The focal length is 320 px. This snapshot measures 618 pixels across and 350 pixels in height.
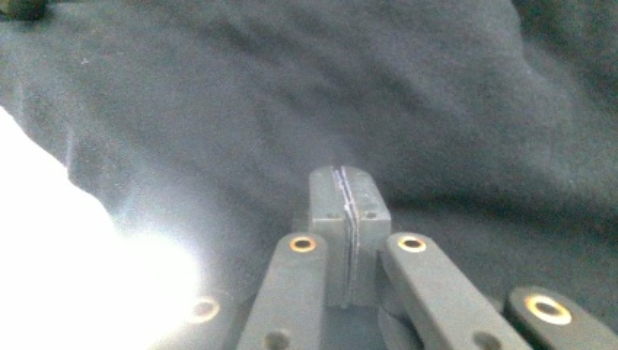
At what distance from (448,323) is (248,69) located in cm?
11.8

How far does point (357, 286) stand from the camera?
0.266 feet

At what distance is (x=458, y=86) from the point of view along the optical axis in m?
0.103

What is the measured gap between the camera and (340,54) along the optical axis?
120 millimetres

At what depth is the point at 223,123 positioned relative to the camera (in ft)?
0.406

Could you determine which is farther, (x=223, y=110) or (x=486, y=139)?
(x=223, y=110)

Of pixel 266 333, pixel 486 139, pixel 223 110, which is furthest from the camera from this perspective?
pixel 223 110

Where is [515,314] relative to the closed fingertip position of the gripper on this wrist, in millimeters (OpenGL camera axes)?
(26, -17, 60)

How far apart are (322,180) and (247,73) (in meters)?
0.067

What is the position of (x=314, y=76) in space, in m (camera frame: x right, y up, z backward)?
(0.002, 0.038, -0.125)

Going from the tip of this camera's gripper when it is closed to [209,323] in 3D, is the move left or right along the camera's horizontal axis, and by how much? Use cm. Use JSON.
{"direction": "left", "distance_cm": 2.5}

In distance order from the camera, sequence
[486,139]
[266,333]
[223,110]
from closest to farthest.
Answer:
[266,333], [486,139], [223,110]

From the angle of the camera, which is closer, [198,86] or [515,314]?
[515,314]

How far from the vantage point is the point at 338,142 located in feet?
0.390

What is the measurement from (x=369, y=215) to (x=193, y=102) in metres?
0.089

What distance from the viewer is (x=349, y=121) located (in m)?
0.120

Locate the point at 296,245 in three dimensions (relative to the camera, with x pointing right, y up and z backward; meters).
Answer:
(-0.003, -0.016, -0.071)

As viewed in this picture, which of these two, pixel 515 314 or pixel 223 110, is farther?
pixel 223 110

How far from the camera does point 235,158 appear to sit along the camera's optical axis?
0.117 meters

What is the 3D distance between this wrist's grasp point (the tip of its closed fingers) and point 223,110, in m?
0.055

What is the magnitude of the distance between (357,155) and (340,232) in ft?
0.148

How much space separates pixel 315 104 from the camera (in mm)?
124

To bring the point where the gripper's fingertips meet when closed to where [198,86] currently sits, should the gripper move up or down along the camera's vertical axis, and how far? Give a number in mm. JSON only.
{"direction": "up", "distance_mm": 43}

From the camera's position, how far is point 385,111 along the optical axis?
0.113 m

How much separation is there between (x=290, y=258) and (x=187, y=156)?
69mm

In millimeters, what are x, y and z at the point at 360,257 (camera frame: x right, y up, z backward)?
(13, -21, -79)
